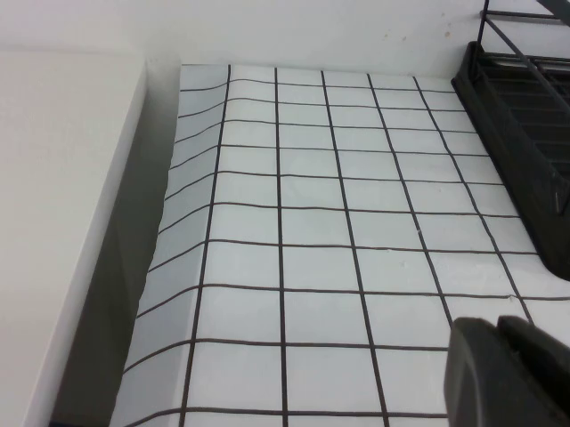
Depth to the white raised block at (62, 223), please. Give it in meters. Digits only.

0.364

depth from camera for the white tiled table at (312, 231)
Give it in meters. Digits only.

0.379

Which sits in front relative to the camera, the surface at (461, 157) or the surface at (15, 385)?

surface at (15, 385)

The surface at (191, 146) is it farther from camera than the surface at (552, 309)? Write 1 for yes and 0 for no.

1

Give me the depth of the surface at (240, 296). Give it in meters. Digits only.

0.325

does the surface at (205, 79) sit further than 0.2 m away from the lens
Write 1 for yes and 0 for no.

1

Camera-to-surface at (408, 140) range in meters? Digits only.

0.491

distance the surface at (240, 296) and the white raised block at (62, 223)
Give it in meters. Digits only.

0.135

